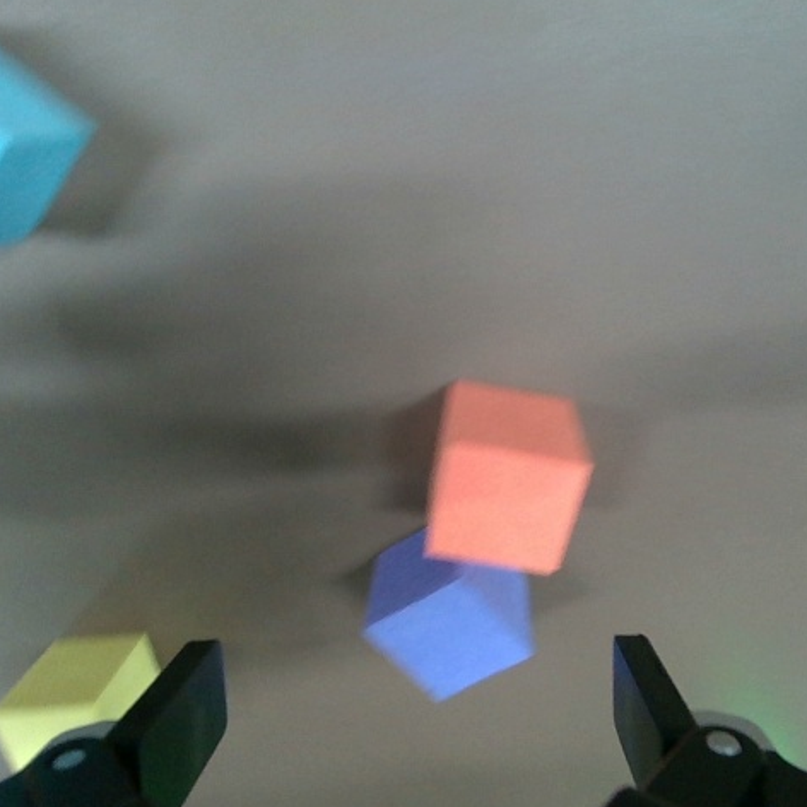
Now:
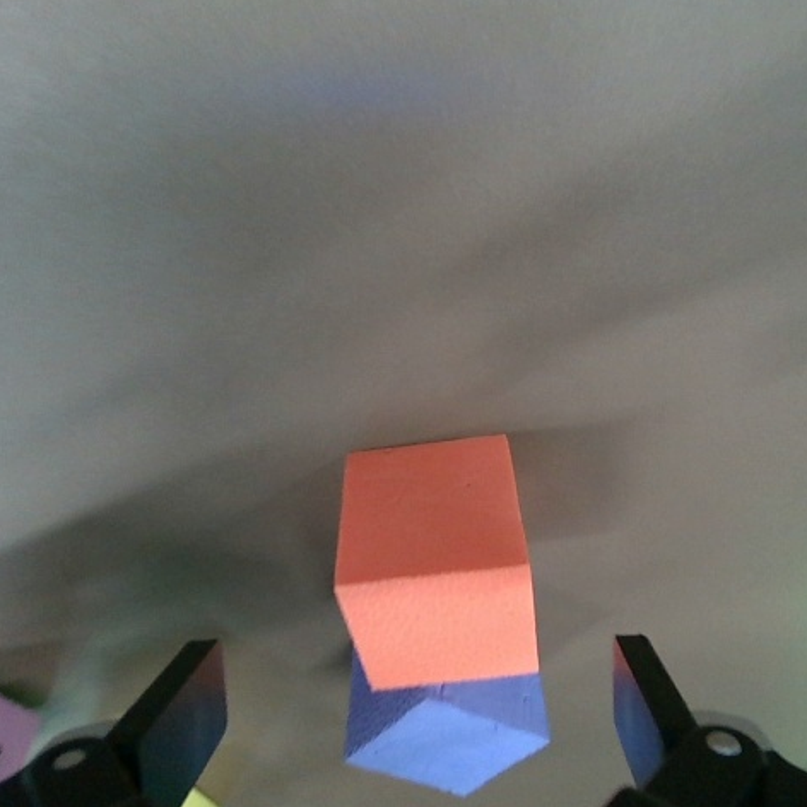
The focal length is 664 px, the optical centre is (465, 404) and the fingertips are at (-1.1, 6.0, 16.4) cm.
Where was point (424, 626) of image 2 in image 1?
[494, 496]
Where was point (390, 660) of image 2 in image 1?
[456, 521]
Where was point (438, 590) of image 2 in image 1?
[517, 465]
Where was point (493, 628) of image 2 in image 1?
[541, 514]
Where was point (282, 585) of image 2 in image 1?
[346, 488]
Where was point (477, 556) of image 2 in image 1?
[550, 453]
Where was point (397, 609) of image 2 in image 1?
[483, 471]
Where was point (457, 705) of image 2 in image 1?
[476, 596]
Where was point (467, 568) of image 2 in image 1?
[544, 454]
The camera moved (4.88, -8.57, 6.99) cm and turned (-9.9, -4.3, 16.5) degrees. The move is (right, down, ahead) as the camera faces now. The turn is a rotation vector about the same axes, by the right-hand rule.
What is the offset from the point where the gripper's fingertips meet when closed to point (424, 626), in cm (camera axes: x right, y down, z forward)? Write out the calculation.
In image 1: (494, 496)
Lens distortion: small
With the camera's turn undone = (494, 496) rotated by (9.9, 4.3, -16.5) degrees = (552, 363)
Disparity in y = 363 - 626 = -263 px
Pixels from centre = 363 - 404 = -41 px
Depth = (focal length * move down - pixels from centre * move ahead) / disparity = (664 * (-8.57) - (-41) * 6.99) / (-263) = (-5690.48 - (-286.59)) / (-263) = -5403.89 / (-263) = 20.5 cm
Right of the camera = (x - centre x) * depth / focal length = (424 - 465) * 20.5 / 664 = -1.3 cm
Down from the camera = (y - centre y) * depth / focal length = (626 - 404) * 20.5 / 664 = 6.9 cm
Offset = (right, down, depth) - fingertips = (-1.3, 6.9, 20.5) - (-1.1, 6.0, 16.4) = (-0.2, 0.9, 4.1) cm
Between the fingers? no
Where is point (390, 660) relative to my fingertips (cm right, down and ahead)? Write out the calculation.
In image 1: (456, 521)
Lens distortion: small
With the camera's turn undone = (456, 521) rotated by (9.9, 4.3, -16.5) degrees = (522, 397)
Disparity in y = 397 - 660 = -263 px
Pixels from centre = 397 - 404 = -7 px
Depth = (focal length * move down - pixels from centre * move ahead) / disparity = (664 * (-8.57) - (-7) * 6.99) / (-263) = (-5690.48 - (-48.93)) / (-263) = -5641.55 / (-263) = 21.5 cm
Right of the camera = (x - centre x) * depth / focal length = (390 - 465) * 21.5 / 664 = -2.4 cm
Down from the camera = (y - centre y) * depth / focal length = (660 - 404) * 21.5 / 664 = 8.3 cm
Offset = (right, down, depth) - fingertips = (-2.4, 8.3, 21.5) - (-1.1, 6.0, 16.4) = (-1.3, 2.3, 5.1) cm
Between the fingers? no
